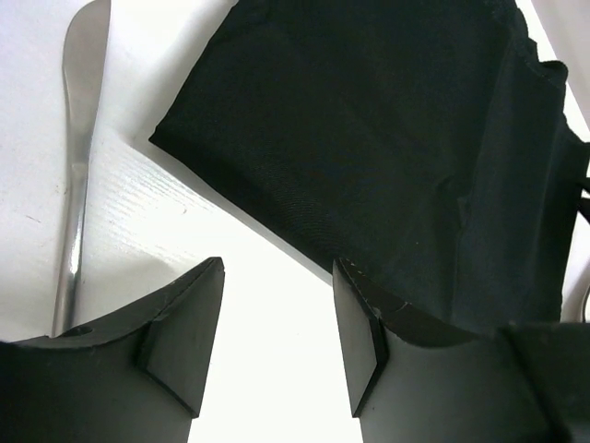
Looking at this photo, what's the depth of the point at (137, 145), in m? Around 0.16 m.
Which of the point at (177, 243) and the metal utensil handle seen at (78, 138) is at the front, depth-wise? The metal utensil handle seen at (78, 138).
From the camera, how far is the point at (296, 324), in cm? Around 21 cm.
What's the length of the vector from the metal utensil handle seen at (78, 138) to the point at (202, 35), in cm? Around 8 cm.
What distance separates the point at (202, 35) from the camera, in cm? Around 18 cm.
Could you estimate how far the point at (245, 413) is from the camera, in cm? Around 19 cm.
